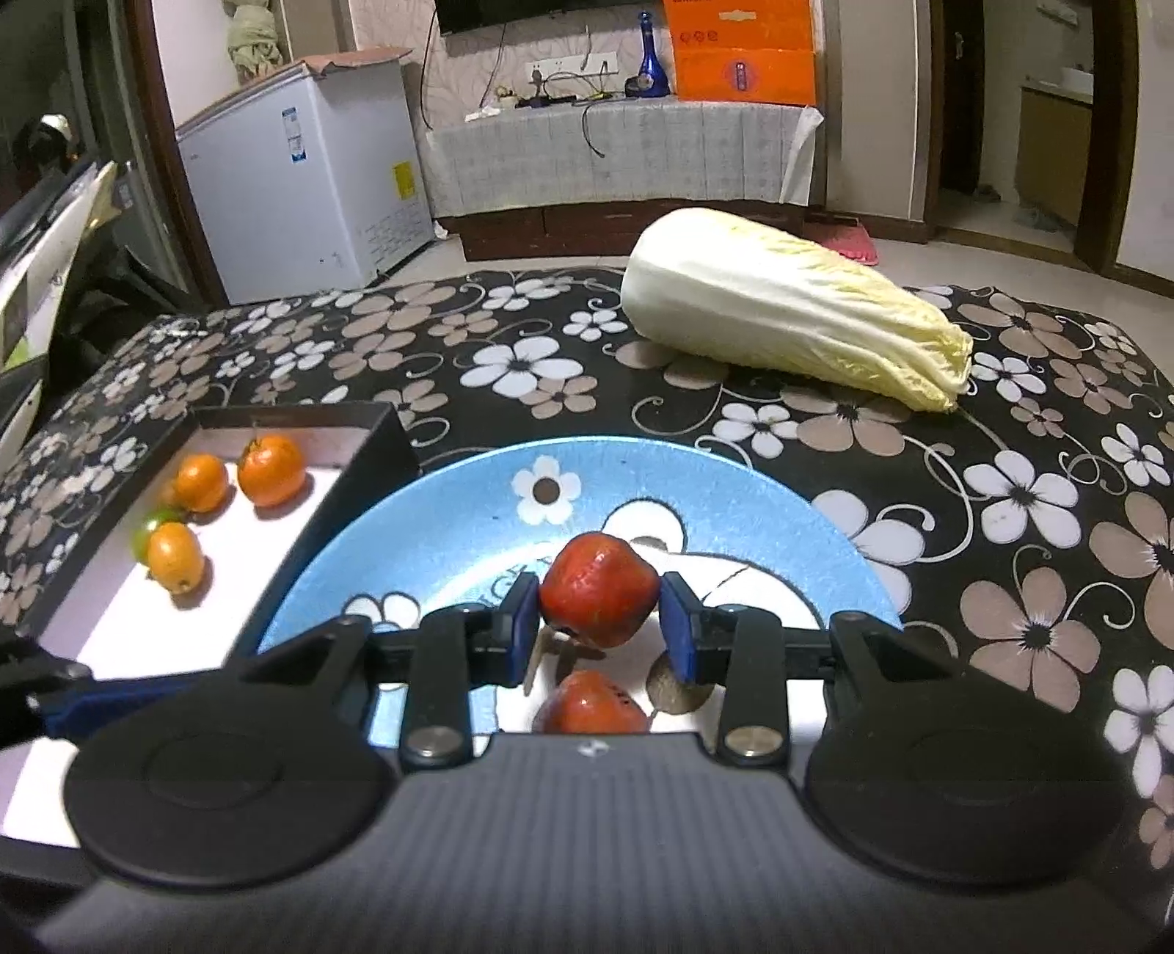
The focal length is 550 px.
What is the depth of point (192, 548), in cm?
20.9
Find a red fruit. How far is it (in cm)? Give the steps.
Position in the image: (599, 599)
Opposite edges: (553, 560), (644, 624)
Apparent size = √((644 − 553)² + (624 − 560)²) = 111 px
Actual size ≈ 2.9 cm
Depth = focal length × actual size ÷ apparent size = 550 × 2.9 ÷ 111 = 14.4 cm
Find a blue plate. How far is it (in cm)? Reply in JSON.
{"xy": [470, 500], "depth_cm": 21.4}
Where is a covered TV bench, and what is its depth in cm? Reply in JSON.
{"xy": [624, 155], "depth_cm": 146.3}
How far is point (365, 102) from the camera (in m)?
1.519
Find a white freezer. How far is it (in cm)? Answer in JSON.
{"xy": [309, 162], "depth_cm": 143.9}
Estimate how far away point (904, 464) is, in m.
0.235
